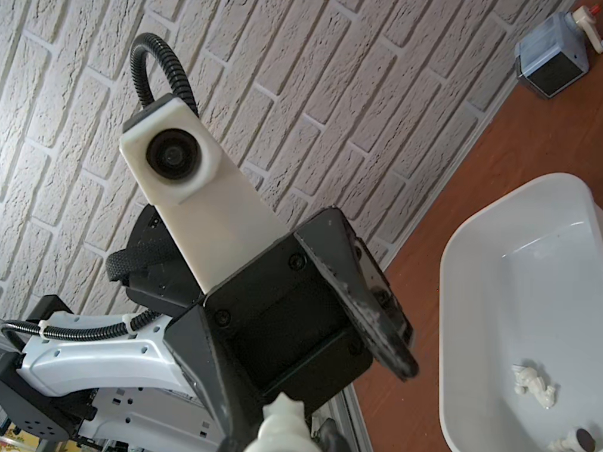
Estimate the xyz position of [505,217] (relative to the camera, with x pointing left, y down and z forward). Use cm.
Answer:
(-22.0, -0.8, 45.0)

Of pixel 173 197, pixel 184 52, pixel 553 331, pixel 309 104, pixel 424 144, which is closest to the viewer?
pixel 173 197

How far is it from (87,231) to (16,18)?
32.0cm

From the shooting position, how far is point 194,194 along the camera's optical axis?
0.569 ft

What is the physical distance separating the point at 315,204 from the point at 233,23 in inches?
12.19

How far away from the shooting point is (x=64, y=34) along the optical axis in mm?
584

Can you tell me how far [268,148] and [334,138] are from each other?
114 mm

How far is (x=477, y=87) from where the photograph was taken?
704 millimetres

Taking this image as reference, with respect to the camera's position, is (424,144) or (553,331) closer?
(553,331)

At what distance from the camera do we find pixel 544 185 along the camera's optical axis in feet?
1.335

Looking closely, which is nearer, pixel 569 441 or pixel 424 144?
pixel 569 441

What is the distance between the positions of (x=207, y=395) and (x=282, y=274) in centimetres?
6.6

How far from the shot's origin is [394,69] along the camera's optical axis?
0.672m

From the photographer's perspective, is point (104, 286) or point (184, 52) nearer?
point (184, 52)

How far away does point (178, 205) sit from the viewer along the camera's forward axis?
17.2 centimetres

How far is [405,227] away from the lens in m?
0.776

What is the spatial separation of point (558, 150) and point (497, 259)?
14.4 cm

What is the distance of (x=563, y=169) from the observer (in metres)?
0.476

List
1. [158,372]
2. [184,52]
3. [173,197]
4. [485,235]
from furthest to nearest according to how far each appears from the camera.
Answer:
[184,52]
[485,235]
[158,372]
[173,197]

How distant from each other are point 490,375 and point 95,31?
67.4 cm

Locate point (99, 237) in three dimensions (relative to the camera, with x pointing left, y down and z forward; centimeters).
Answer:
(36.2, 1.8, 70.2)

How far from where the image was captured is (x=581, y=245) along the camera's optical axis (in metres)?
0.414

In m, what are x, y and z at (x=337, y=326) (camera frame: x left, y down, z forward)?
(-0.016, 0.044, 0.189)
